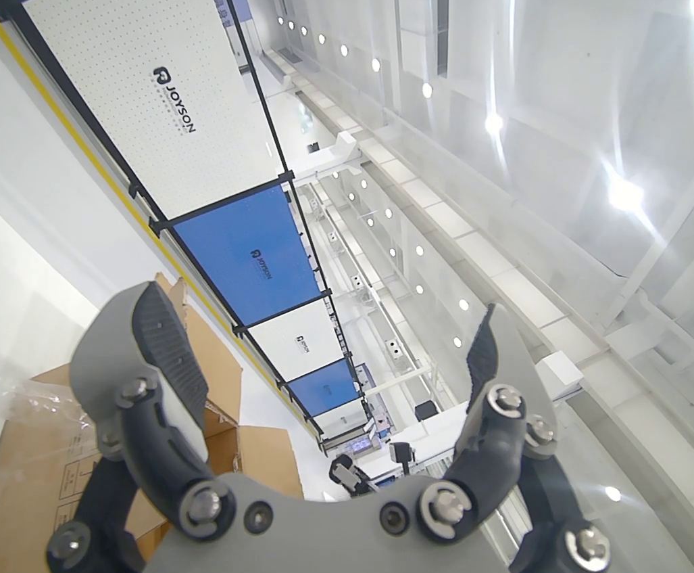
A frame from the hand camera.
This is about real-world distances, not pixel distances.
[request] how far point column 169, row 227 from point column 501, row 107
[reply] ~720.6 centimeters
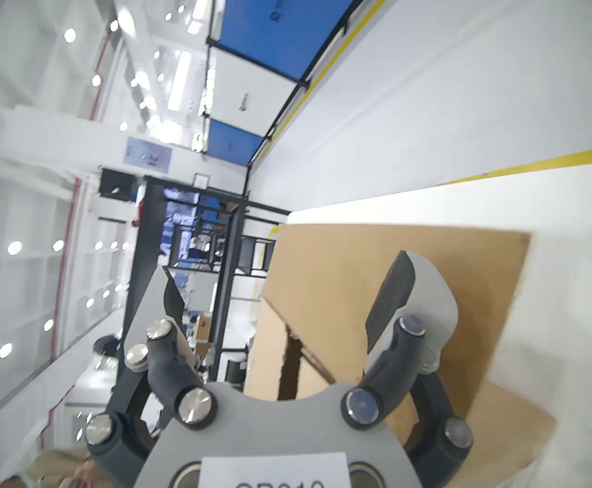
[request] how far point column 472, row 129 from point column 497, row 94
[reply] ~13.9 centimeters
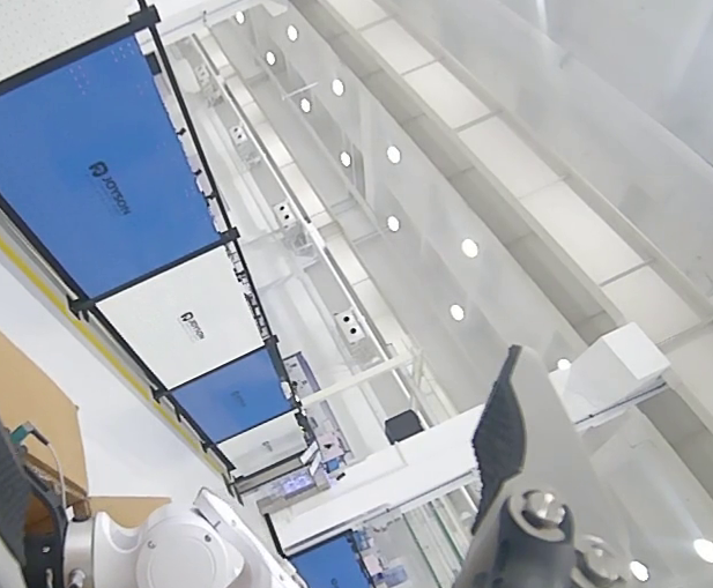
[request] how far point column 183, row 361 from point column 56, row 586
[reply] ~375.9 centimeters
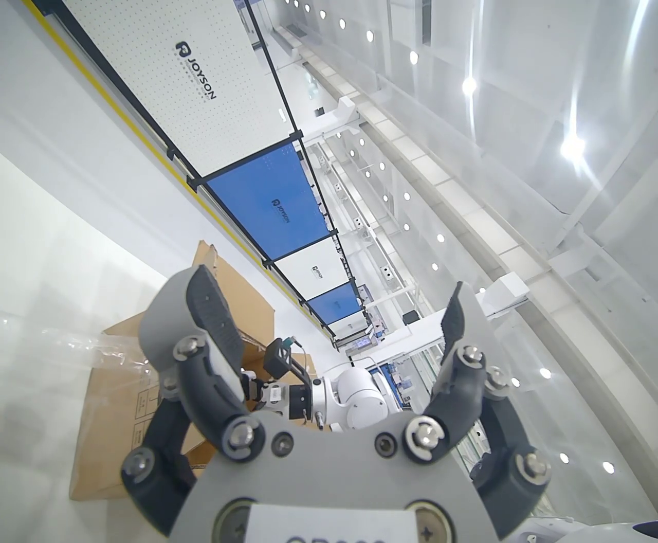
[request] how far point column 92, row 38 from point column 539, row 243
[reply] ~859.7 centimeters
